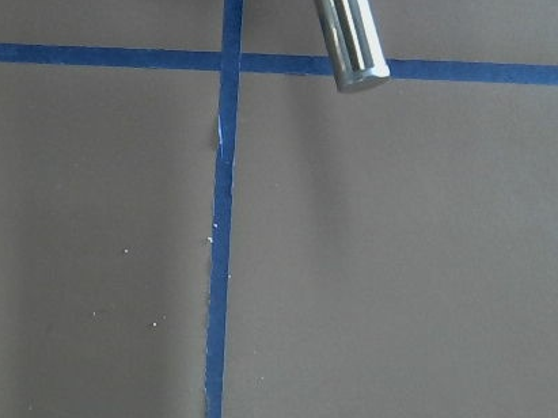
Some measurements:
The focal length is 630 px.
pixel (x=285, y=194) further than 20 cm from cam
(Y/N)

Y

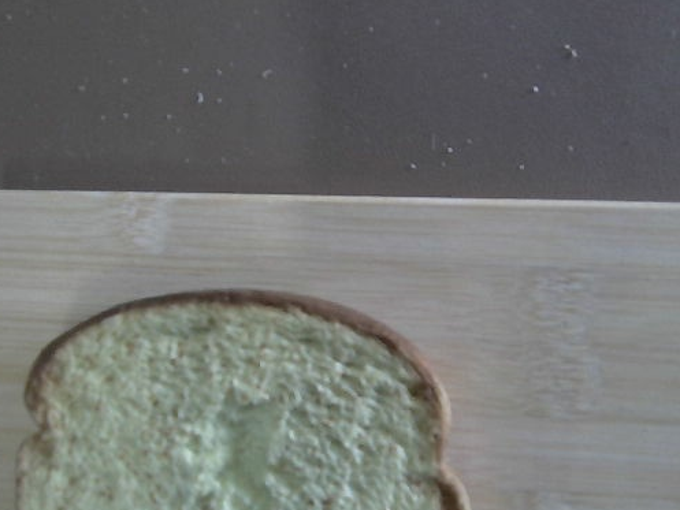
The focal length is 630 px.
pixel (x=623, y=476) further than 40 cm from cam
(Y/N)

N

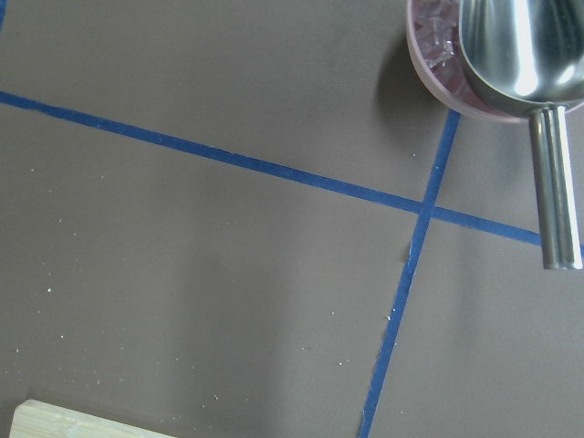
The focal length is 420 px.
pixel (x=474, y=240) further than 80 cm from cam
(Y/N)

N

